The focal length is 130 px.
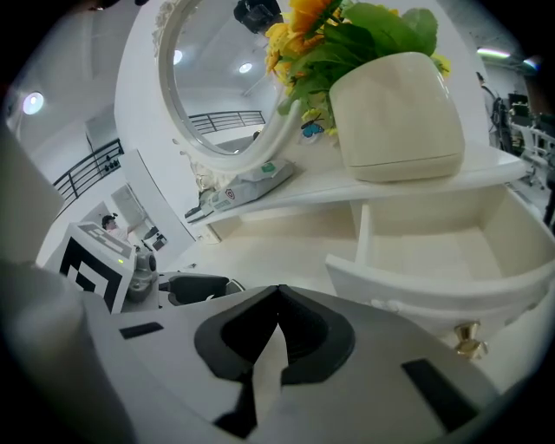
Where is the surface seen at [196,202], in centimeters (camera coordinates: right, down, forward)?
(-25.4, -6.0, 36.7)

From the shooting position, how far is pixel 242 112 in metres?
3.611

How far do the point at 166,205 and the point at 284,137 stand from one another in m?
1.610

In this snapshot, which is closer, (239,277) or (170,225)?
(239,277)

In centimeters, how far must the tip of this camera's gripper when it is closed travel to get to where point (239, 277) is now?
13.0

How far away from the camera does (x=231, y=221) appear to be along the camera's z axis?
1.398 ft

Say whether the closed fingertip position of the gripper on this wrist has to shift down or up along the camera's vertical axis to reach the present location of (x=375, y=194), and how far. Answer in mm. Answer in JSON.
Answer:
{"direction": "up", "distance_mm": 74}

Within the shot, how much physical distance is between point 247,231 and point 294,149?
24.7 centimetres

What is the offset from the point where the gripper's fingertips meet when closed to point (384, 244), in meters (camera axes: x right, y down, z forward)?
(0.123, -0.028, 0.013)

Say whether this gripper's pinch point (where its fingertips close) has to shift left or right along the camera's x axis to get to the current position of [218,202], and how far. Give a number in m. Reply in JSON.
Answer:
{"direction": "left", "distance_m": 0.113}

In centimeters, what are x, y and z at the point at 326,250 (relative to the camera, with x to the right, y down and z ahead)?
(6.8, 4.0, 17.5)

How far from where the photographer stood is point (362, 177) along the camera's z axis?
3.50 inches

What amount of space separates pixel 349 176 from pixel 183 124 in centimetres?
54.1

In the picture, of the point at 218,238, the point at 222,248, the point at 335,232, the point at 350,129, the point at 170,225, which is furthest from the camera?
the point at 170,225

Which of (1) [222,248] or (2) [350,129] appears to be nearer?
(2) [350,129]

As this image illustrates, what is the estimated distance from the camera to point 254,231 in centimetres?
34.3

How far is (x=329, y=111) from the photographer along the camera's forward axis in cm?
14.1

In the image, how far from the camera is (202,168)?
0.402 metres

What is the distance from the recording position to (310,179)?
17.5 cm

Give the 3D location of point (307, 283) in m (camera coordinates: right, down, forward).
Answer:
(0.035, 0.074, 0.147)

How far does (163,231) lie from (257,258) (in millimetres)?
1560

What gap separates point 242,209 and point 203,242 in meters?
0.337

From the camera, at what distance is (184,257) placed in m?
0.462

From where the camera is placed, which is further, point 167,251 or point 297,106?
point 167,251

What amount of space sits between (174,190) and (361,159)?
112.7 cm

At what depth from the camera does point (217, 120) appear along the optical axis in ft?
10.786

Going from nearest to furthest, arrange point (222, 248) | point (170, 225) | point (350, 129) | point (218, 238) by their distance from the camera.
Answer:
point (350, 129), point (222, 248), point (218, 238), point (170, 225)
